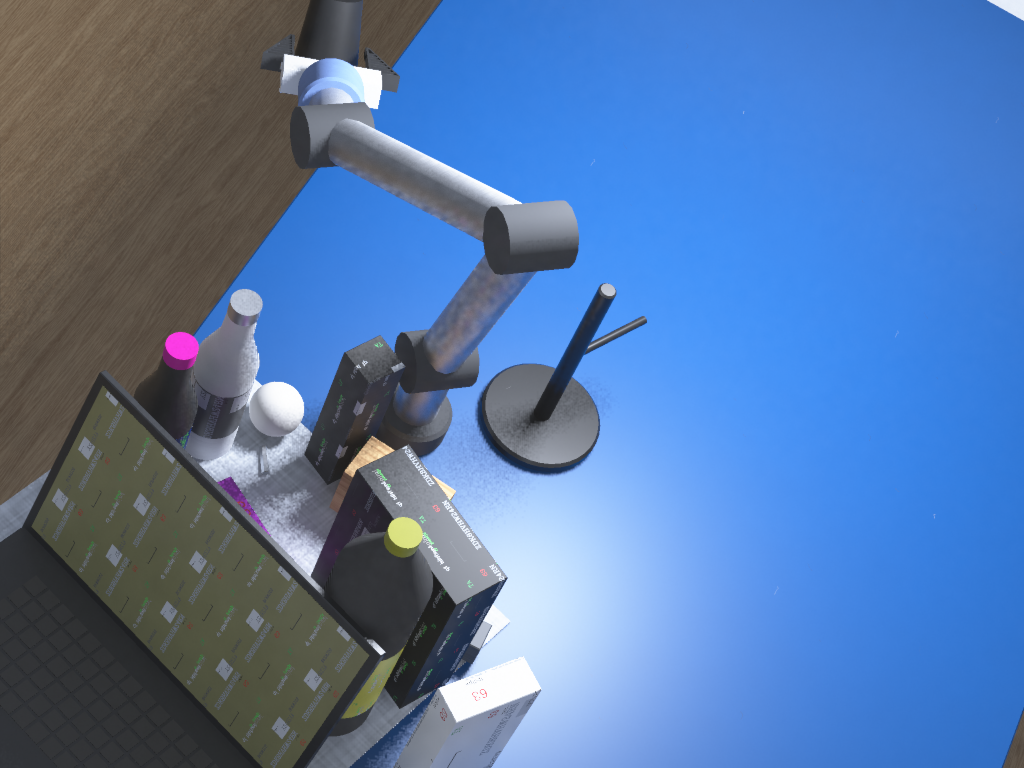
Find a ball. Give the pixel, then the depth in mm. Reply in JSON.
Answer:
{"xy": [276, 409], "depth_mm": 2310}

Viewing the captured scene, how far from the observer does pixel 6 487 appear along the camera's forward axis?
3.210m

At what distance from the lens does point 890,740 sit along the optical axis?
2.360m

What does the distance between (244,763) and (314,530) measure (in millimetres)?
269

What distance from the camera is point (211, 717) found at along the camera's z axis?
2.146m

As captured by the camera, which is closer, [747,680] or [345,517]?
[345,517]

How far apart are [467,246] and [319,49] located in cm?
26.9

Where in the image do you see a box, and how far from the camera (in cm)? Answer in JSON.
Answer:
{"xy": [353, 407], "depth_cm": 223.1}

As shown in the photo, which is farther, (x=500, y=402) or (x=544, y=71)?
(x=544, y=71)

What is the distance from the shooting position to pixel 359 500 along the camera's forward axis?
2.122 m

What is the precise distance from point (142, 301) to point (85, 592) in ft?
4.277

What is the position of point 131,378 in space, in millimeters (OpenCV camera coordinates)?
(-548, -8, 3363)

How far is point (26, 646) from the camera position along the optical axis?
2.139 m

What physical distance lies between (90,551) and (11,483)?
3.597 feet

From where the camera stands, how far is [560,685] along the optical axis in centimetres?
228.9

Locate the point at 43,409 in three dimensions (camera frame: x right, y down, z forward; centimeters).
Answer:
(-66.1, 3.6, 329.4)

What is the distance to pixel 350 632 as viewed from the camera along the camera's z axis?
6.572 ft

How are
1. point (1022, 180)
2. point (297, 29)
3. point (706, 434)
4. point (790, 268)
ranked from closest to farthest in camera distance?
1. point (706, 434)
2. point (790, 268)
3. point (1022, 180)
4. point (297, 29)

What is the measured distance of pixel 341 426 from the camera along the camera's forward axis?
7.429 feet
